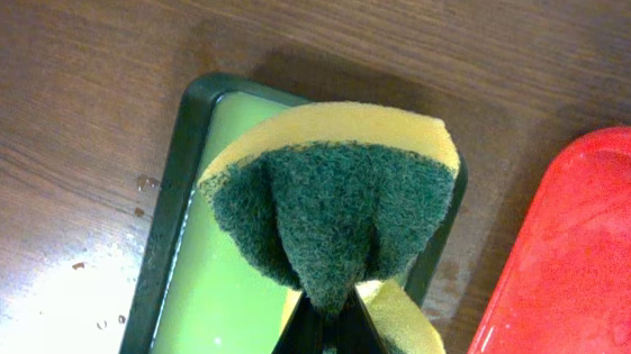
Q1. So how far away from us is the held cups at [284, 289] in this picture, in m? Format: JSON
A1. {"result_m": null}

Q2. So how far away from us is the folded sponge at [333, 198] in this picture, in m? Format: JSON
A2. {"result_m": 0.077}

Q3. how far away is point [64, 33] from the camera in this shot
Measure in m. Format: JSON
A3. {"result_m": 0.294}

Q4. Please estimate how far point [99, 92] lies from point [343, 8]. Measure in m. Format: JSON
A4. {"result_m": 0.200}

